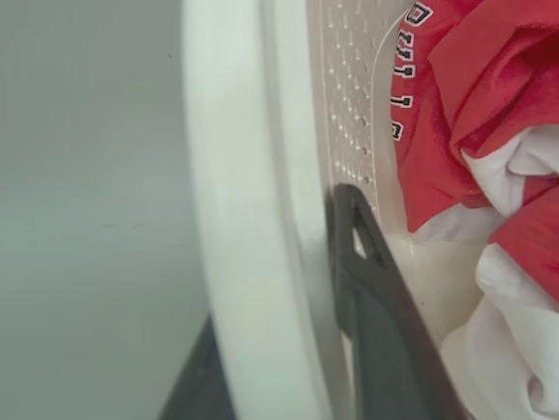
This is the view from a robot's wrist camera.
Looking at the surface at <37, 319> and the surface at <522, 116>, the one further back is the surface at <37, 319>.
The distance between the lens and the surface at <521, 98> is 14.7 centimetres.
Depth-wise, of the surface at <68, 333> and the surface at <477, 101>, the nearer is the surface at <477, 101>.
